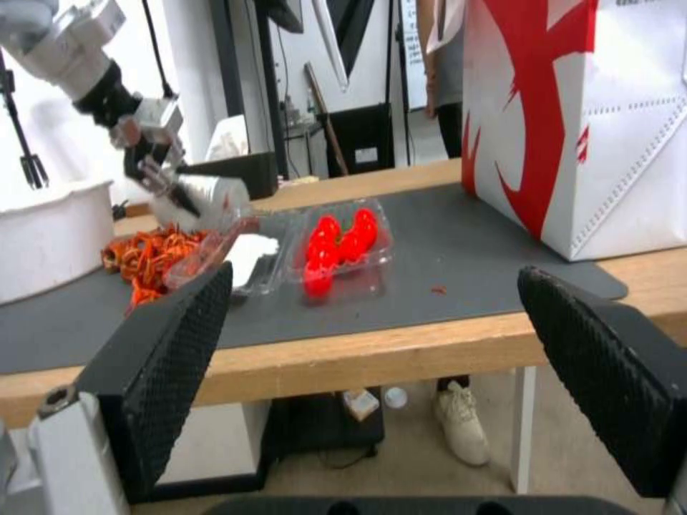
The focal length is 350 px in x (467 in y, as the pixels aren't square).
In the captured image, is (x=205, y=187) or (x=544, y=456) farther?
(x=544, y=456)

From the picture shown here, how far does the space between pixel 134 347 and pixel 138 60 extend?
3.135 ft

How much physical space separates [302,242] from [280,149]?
3.639 feet

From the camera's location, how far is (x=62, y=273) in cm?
48.0

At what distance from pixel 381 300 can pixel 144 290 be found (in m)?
0.262

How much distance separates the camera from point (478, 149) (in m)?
0.514

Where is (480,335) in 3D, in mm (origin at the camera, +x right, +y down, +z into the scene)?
(115, 50, 294)

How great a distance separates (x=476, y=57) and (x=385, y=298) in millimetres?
306

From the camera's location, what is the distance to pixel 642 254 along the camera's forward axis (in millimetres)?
338

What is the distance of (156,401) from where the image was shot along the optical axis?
0.075 meters

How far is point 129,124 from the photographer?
17.97 inches

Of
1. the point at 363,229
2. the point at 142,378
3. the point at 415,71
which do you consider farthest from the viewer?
the point at 415,71

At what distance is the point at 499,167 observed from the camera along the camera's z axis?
45.6 cm

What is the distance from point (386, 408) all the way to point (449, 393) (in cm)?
25.3

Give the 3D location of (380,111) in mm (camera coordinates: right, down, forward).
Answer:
(270, -822, 2622)

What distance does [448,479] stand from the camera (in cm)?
108.2

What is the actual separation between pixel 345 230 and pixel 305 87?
236.3 cm

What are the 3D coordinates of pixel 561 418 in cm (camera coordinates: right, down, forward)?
(74.7, 41.9, 118.7)

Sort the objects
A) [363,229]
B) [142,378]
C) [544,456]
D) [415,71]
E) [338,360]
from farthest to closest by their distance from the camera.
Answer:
[415,71] > [544,456] > [363,229] > [338,360] > [142,378]

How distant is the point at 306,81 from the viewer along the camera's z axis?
2608 millimetres

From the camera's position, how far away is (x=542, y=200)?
1.214 feet

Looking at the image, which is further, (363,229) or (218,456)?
(218,456)

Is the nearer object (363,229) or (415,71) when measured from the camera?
(363,229)
